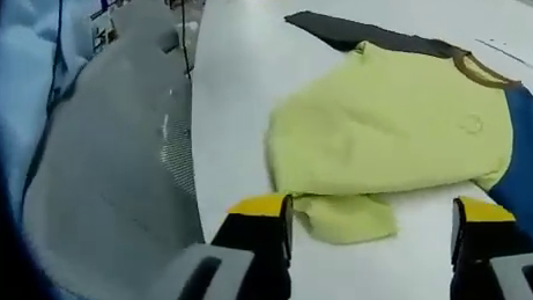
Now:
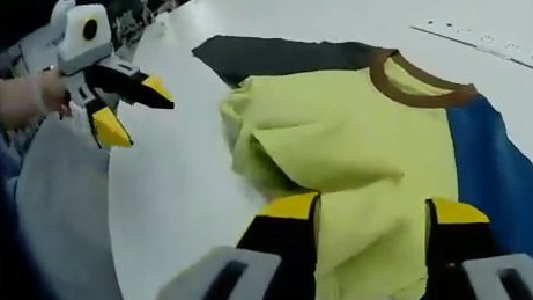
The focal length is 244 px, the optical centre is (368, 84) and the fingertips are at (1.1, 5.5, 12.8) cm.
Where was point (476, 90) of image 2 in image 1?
[523, 85]
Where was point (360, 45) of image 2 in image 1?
[444, 43]
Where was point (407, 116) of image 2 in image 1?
[480, 90]
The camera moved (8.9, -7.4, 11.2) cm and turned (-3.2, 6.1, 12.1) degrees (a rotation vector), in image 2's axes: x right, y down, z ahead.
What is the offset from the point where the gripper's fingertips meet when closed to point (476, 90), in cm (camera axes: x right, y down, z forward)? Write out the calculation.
In image 1: (523, 85)
Lens distortion: too large to triangulate
Depth by eye: about 24.9 cm
Right of the camera: about 11.8 cm
Down from the camera: about 0.7 cm
Offset = (right, down, depth) - fingertips = (11.8, 0.7, 24.9) - (1.1, 5.5, 12.8) = (10.7, -4.8, 12.1) cm
If I closed now, would that point be between the fingertips? no
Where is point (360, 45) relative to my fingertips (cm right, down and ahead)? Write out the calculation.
In image 1: (444, 43)
Lens distortion: too large to triangulate
Depth by eye: about 35.3 cm
Right of the camera = (x - centre x) * depth / focal length = (360 - 368) * 35.3 / 244 = -1.2 cm
Down from the camera = (y - centre y) * depth / focal length = (45 - 84) * 35.3 / 244 = -5.6 cm
Offset = (right, down, depth) - fingertips = (-1.2, -5.6, 35.3) - (1.1, 5.5, 12.8) = (-2.3, -11.1, 22.5) cm
If I closed now, would that point be between the fingertips? no
